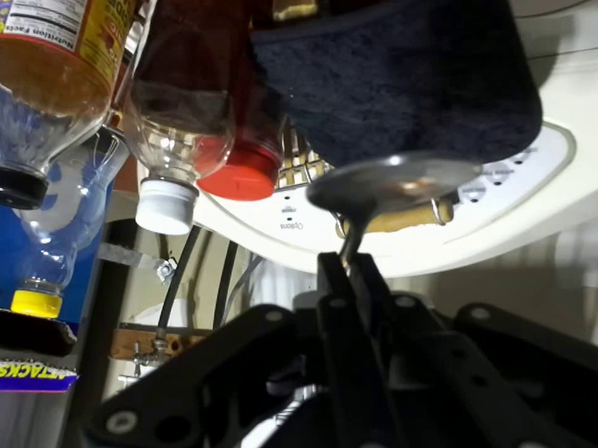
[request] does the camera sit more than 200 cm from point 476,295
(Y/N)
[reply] N
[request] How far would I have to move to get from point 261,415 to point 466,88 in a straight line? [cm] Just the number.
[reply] 20.7
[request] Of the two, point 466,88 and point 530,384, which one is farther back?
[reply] point 466,88
